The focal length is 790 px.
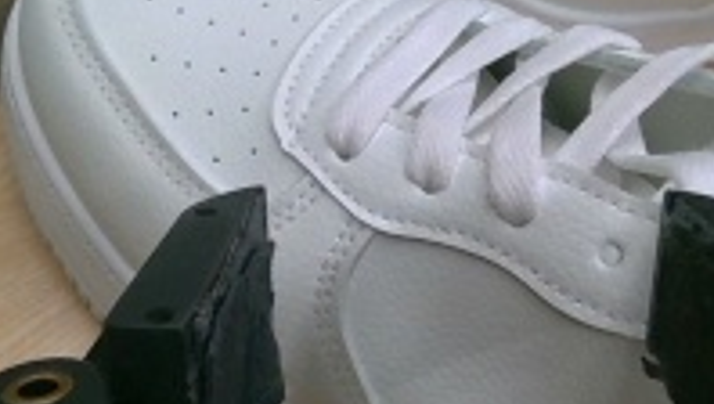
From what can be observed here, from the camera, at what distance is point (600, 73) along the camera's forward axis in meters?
0.141

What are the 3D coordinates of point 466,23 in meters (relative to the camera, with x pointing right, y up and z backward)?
(0.022, 0.035, -0.153)

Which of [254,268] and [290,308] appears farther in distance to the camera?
[290,308]

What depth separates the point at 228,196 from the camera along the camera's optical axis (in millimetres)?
103

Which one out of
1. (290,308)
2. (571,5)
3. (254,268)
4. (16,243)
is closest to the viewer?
(254,268)

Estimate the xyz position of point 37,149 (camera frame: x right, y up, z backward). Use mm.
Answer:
(-67, 11, -167)

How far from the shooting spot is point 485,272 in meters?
0.130

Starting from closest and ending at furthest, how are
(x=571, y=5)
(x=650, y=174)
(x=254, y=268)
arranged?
1. (x=254, y=268)
2. (x=650, y=174)
3. (x=571, y=5)

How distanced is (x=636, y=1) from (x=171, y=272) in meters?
0.199

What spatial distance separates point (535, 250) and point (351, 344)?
3.7cm

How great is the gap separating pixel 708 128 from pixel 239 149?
8.3 centimetres

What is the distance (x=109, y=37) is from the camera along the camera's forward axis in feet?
0.517

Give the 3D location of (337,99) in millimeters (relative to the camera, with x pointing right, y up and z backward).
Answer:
(-3, 19, -145)

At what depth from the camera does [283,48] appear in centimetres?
15.5

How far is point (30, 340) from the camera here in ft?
0.580

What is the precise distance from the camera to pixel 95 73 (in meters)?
0.156

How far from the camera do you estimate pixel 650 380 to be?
4.22 inches

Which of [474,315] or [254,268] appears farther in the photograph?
[474,315]

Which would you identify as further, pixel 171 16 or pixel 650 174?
pixel 171 16

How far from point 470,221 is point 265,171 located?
3.9 cm

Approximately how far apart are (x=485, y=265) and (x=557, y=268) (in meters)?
0.012

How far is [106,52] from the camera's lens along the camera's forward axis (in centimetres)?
15.6
